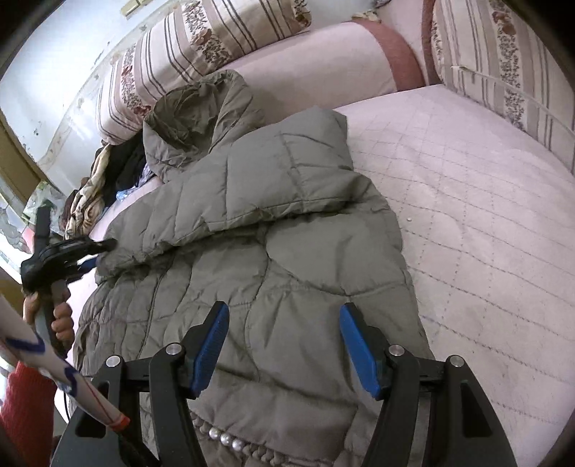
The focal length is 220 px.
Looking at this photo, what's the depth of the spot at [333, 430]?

approx. 88 millimeters

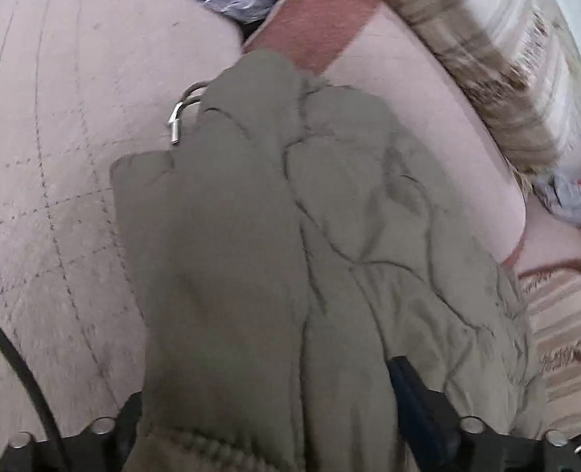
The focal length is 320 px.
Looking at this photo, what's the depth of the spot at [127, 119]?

approx. 191 millimeters

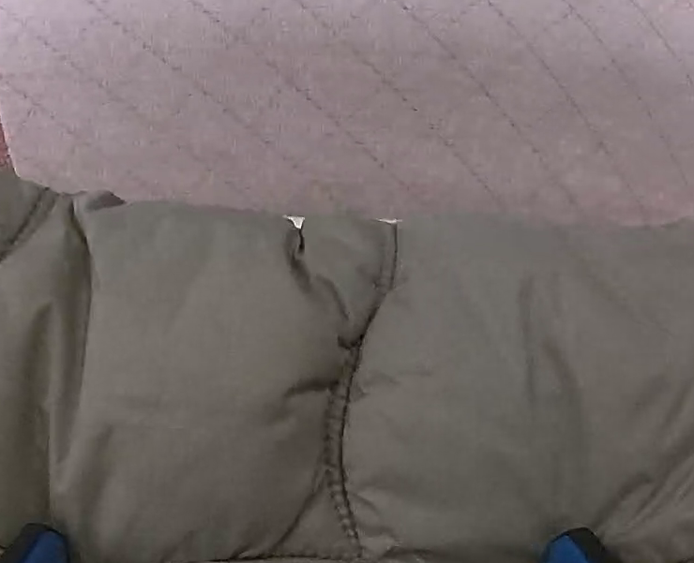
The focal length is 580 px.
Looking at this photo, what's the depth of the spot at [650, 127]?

approx. 283 millimeters

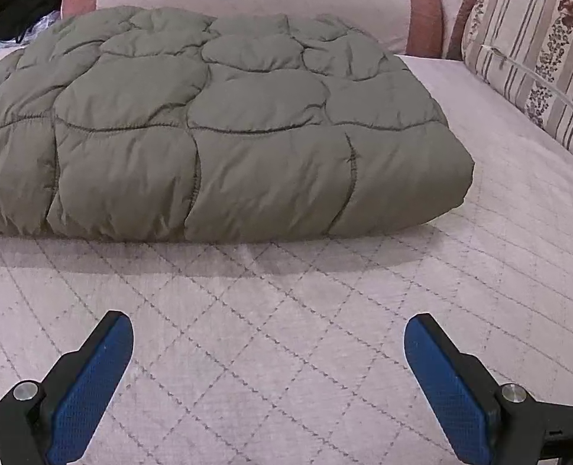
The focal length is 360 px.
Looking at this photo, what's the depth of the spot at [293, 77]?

approx. 280 millimeters

